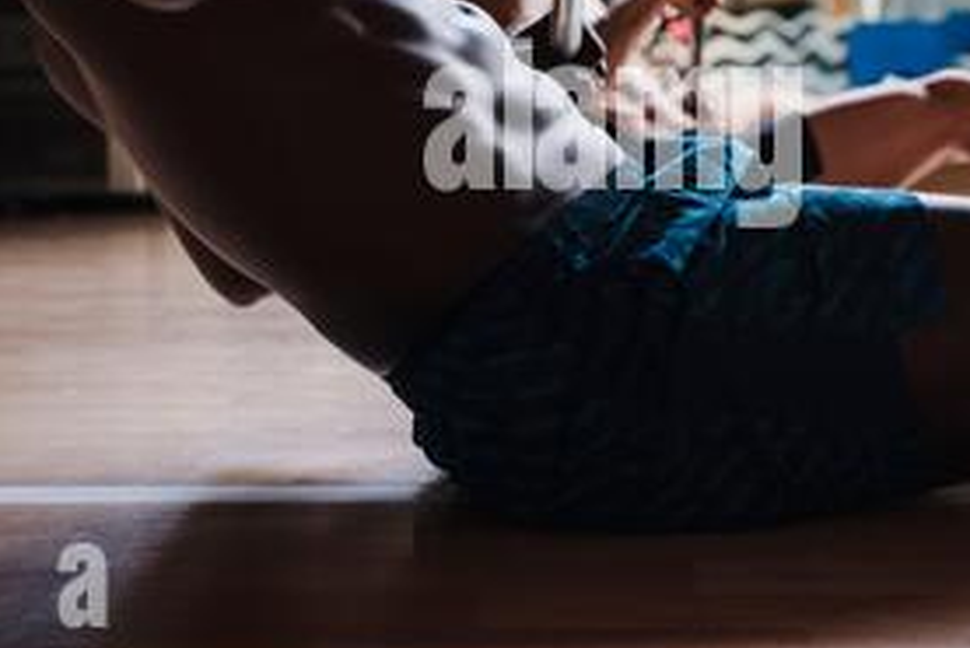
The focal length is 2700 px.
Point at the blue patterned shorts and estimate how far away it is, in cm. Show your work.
Position in the image: (684, 355)
Opposite edges: (418, 411), (936, 306)
Size in pixels = √((936 - 418)² + (411 - 306)²) = 529 px
True size ≈ 44.0 cm
Distance = focal length · true size / size in pixels = 2700 · 44.0 / 529 = 224.6 cm
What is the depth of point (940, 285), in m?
2.251
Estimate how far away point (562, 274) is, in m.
2.234
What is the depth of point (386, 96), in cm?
219.3
